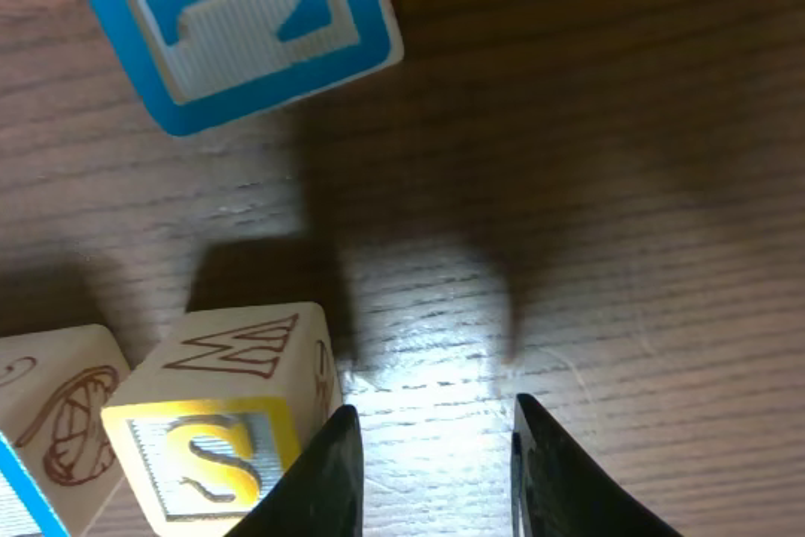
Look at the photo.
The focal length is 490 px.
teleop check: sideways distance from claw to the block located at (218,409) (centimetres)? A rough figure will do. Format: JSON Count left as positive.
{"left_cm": 3}
